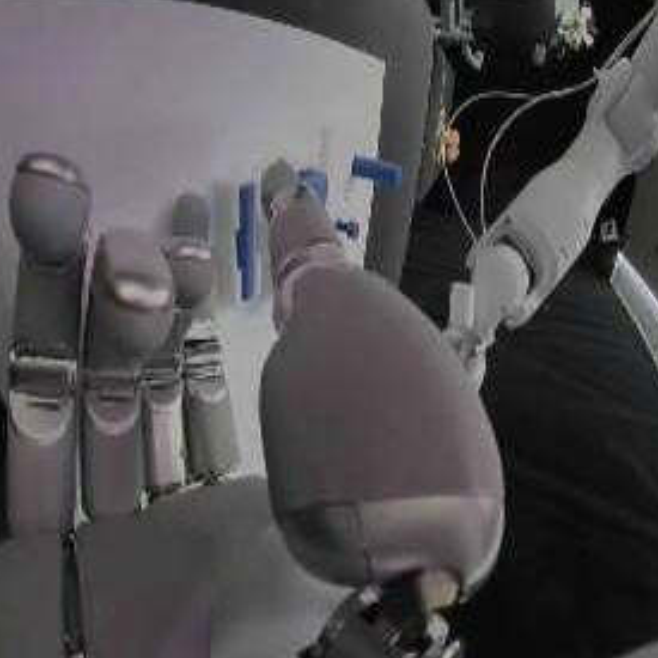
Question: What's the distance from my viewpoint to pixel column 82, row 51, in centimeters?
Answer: 6.5 cm

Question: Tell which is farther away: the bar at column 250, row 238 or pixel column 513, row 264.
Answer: pixel column 513, row 264

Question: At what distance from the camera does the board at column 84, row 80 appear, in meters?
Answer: 0.069 m

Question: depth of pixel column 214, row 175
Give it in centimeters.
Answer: 13.9 cm

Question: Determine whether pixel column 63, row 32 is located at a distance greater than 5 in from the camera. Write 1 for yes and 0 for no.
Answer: 0

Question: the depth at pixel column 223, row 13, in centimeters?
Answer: 11.2 cm

